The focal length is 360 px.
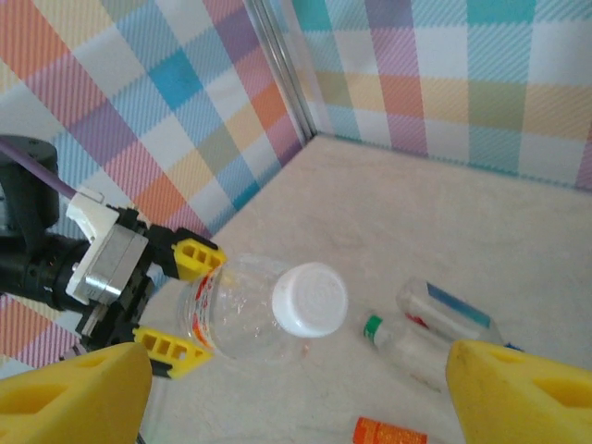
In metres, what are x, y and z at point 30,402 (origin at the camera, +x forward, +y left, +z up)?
(0.071, 0.052, -0.036)

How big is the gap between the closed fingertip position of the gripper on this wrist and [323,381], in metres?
0.465

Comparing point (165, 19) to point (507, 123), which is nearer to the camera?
point (507, 123)

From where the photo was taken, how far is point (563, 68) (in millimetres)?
490

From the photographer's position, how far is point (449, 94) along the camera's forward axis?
636mm

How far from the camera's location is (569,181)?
1.956 feet

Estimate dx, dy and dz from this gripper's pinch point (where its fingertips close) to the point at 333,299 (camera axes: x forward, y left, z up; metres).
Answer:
(0.062, -0.016, 0.003)

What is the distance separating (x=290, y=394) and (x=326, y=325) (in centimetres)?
42.0

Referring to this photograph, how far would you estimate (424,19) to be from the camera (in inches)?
22.50

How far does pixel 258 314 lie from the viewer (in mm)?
194

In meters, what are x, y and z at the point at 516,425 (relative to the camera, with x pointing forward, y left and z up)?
(0.066, -0.042, -0.037)

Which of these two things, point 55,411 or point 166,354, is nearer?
point 55,411

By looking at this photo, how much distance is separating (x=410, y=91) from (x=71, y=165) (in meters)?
0.630

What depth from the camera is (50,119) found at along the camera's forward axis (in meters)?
0.588

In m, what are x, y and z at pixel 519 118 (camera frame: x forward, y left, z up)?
(0.580, -0.367, 0.168)

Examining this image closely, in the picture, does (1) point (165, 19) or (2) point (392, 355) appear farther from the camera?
(1) point (165, 19)

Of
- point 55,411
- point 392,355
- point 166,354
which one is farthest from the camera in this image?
point 392,355

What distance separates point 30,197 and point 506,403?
28.9 centimetres

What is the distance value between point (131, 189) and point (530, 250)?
2.313 feet

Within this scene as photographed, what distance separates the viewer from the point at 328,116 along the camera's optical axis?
2.957 feet

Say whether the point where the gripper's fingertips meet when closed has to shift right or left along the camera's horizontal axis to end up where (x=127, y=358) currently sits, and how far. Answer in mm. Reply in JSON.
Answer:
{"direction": "left", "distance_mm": 39}

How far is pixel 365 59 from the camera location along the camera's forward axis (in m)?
0.704

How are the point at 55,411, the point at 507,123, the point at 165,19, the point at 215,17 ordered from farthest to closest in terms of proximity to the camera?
the point at 215,17 > the point at 165,19 > the point at 507,123 > the point at 55,411

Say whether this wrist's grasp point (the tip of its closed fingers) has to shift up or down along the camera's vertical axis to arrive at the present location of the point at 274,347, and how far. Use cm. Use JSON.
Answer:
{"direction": "down", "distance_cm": 3.3}

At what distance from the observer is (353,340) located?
1.770ft

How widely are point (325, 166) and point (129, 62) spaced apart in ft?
1.468

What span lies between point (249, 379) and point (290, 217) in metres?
0.336
